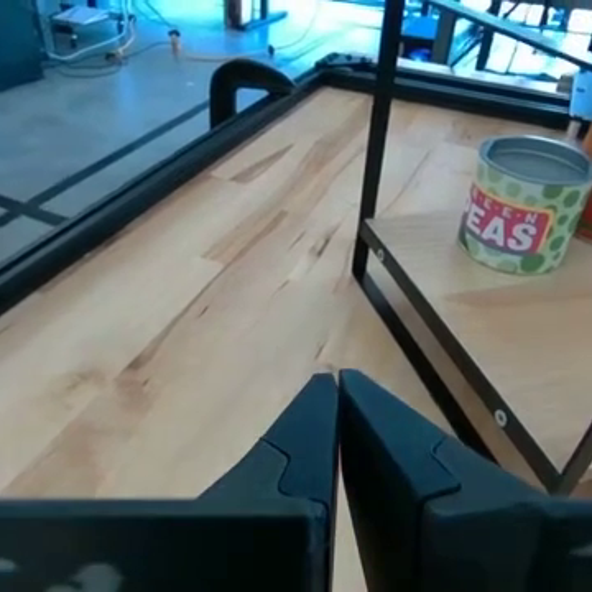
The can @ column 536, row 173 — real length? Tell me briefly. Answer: I'd put the can @ column 536, row 173 at 81 mm.
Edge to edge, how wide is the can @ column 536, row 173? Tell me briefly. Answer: Something like 57 mm.
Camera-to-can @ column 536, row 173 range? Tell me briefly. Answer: Maybe 293 mm.
